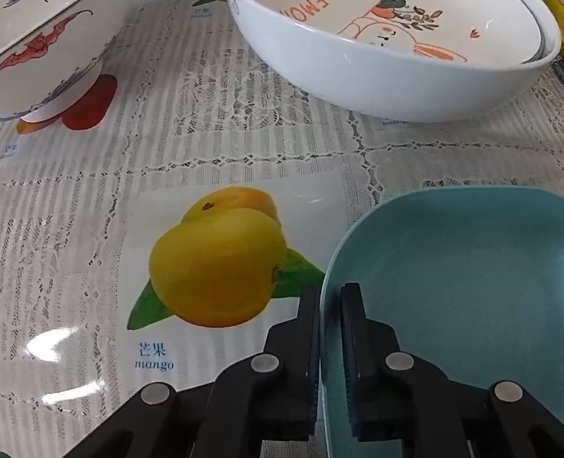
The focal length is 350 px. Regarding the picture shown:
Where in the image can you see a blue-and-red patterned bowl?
[18, 23]

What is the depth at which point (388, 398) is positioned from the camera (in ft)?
0.235

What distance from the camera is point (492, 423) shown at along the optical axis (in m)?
0.059

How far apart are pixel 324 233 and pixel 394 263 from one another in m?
0.032

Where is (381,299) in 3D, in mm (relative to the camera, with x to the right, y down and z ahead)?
(39, 28, 133)

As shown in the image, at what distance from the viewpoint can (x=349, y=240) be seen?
120 millimetres

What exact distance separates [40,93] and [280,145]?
0.134 meters

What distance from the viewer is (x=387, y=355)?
81mm

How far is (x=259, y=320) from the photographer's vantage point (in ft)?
0.444

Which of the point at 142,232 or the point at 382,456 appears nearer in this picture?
the point at 382,456

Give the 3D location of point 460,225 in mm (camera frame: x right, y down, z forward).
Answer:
(76, -1, 137)

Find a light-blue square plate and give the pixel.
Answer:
(482,310)

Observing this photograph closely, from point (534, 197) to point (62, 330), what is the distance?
0.719ft

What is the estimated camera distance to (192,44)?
0.701 ft

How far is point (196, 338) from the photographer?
132 mm

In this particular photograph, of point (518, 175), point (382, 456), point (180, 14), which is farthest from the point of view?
point (180, 14)

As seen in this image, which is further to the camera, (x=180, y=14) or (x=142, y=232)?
(x=180, y=14)

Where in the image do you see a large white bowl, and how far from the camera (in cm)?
[391, 82], 12.2 cm

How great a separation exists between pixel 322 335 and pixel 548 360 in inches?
4.51

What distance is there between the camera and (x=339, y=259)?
0.118m
